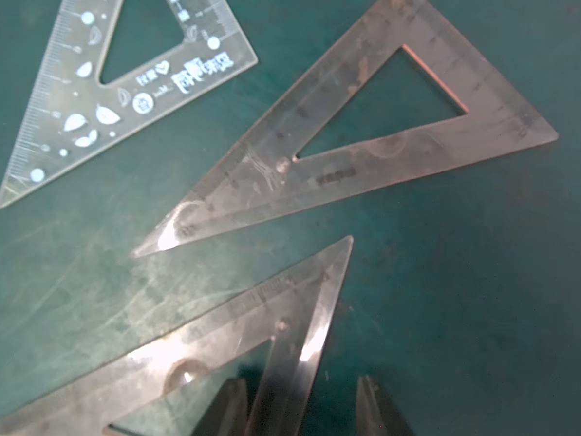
Which border of the frame, right or left, lies nearest the bluish triangle near column 79, row 96?
Left
If you cropped inward from the left edge of this photo, which would be cut off first, the bluish triangle near column 79, row 96 or the smoky triangle near column 171, row 376?
The bluish triangle
If a level laser beam moves downward across the image from its top, which of the bluish triangle near column 79, row 96 or the smoky triangle near column 171, row 376 does it cross first?
The bluish triangle
